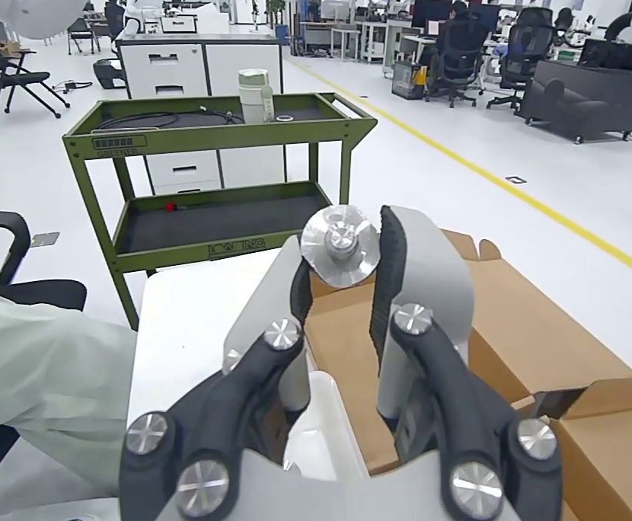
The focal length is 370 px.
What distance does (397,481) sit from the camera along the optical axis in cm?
6.1

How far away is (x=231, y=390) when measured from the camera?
0.079 meters

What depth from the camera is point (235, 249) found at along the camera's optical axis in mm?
1061

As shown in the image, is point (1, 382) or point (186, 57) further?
point (186, 57)

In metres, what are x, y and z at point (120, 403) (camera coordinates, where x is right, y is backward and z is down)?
(-0.331, -0.658, 0.241)

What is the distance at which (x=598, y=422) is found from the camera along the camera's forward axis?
1.261 ft

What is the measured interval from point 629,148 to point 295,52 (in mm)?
5044

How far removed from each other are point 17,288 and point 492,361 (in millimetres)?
1013

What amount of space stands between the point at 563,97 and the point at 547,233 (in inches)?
84.72

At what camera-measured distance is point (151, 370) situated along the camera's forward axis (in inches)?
21.49

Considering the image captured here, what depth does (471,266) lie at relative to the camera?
659 mm

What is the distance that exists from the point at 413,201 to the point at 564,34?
3037 millimetres

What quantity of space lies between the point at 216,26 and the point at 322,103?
2041mm

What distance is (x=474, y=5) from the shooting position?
3508mm

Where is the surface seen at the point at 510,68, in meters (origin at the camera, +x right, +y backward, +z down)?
(2.163, -3.706, -2.166)

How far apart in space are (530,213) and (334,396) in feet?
6.758

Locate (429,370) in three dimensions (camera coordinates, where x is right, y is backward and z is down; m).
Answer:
(0.025, -0.079, 0.024)

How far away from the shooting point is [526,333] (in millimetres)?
505

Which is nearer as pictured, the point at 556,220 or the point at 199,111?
the point at 199,111

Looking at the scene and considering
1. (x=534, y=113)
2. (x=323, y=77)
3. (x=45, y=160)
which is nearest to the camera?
(x=45, y=160)

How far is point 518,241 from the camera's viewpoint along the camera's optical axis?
1761 millimetres

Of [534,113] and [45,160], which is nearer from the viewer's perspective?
[45,160]

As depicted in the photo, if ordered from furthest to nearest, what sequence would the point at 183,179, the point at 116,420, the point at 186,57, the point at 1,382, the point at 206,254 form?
the point at 183,179 > the point at 186,57 > the point at 206,254 > the point at 116,420 > the point at 1,382
